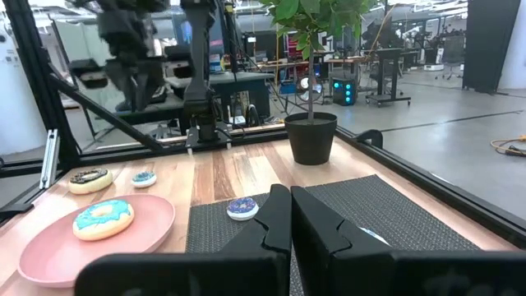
Hand cam up/down from the gripper axis for the blue donut seen at (86,220):
Down.
offset to the white-frosted donut seen at (107,218), gripper frame:
Left by 24.1 cm / down by 17.4 cm / forward by 23.5 cm.
jaw tips to the pink plate seen at (57,254) forward along the gripper's pointing direction:
19.1 cm.
gripper line to the pink plate seen at (57,254), vertical (wrist cam):
Down by 20.2 cm.
the blue donut seen at (86,220) horizontal side vs hand:
Left.
